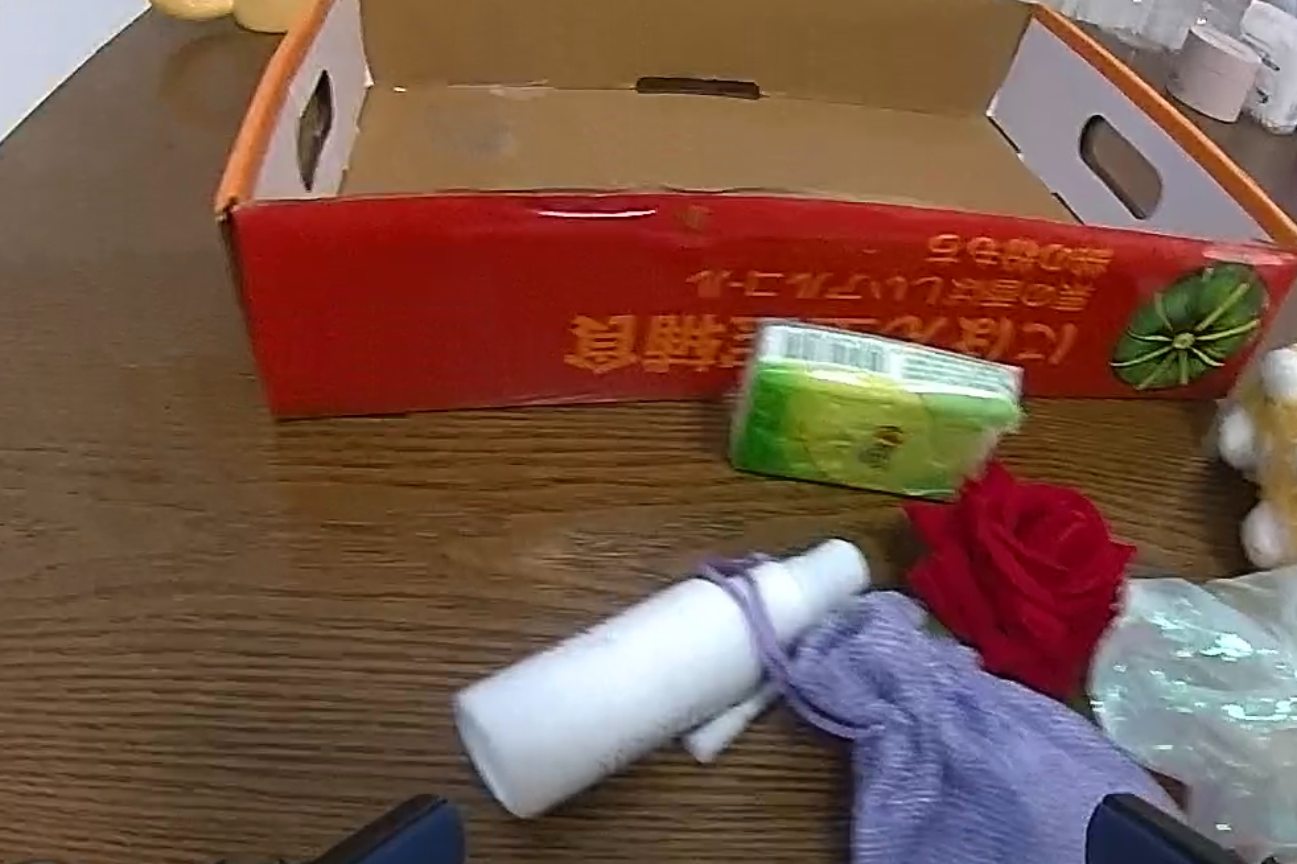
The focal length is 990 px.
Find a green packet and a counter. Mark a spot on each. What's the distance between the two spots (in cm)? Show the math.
Green packet: pixel (867, 422), depth ~ 24.2 cm
Counter: pixel (61, 534), depth ~ 21.6 cm
Offset across the image ~ 21.7 cm
Depth offset = 24.2 - 21.6 = 2.6 cm
Distance = sqrt(offset across the image**2 + depth offset**2) = sqrt(21.7**2 + 2.6**2) = 21.9 cm
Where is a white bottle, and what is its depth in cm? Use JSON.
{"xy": [642, 686], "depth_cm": 19.3}
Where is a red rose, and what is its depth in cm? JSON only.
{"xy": [1018, 574], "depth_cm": 21.9}
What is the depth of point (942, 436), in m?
0.245
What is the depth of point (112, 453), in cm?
23.6
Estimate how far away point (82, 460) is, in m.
0.232
